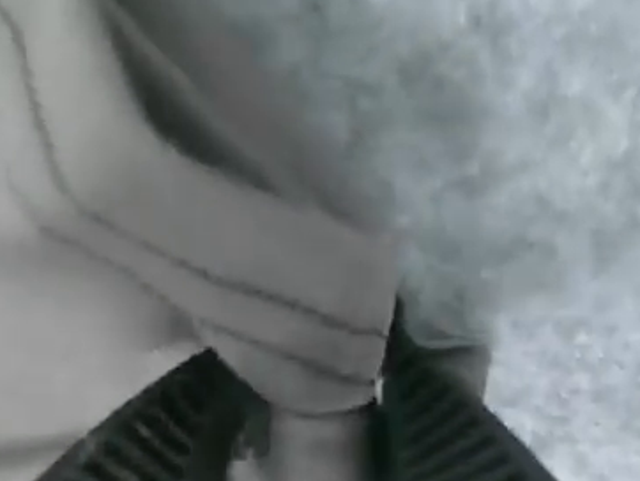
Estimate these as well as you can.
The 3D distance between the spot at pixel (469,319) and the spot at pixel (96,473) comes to 6 centimeters.
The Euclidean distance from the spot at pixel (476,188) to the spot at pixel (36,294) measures 7 centimeters.
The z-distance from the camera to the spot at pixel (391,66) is 10 centimeters.
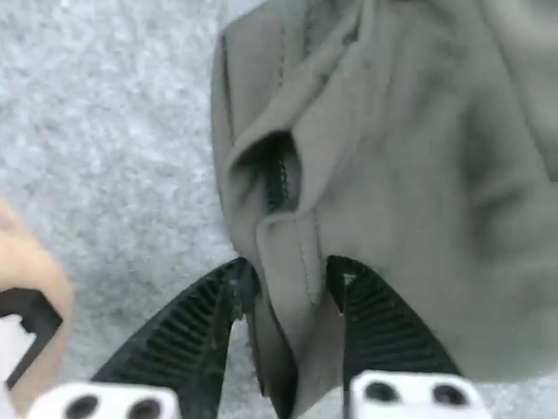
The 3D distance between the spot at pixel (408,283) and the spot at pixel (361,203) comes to 4 centimeters.
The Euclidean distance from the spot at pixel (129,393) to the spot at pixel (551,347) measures 14 centimeters.
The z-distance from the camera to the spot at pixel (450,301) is 14 centimeters.
